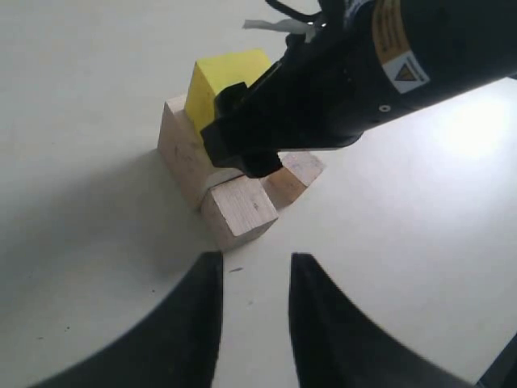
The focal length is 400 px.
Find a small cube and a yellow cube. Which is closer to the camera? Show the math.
Small cube: pixel (237, 209), depth ≈ 35.7 cm
Yellow cube: pixel (216, 73), depth ≈ 30.2 cm
Depths: 30.2 < 35.7
Closer to the camera: yellow cube
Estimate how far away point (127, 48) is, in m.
0.466
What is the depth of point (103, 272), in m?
0.345
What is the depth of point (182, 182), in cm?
38.6
